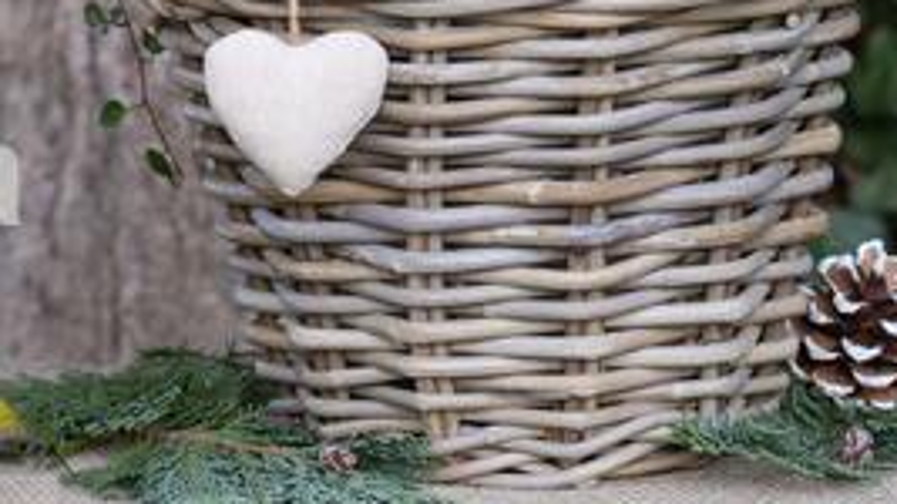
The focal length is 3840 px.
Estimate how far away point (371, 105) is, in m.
1.359
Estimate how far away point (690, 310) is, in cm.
141.5
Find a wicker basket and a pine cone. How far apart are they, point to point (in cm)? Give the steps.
Wicker basket: at (542, 173), depth: about 138.9 cm
Pine cone: at (871, 330), depth: about 147.9 cm
Difference across the image: about 14.6 cm
Depth difference = 147.9 - 138.9 = 9.0 cm
Total distance = sqrt(difference across the image^2 + depth difference^2) = sqrt(14.6^2 + 9.0^2) = 17.2 cm
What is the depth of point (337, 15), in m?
1.381
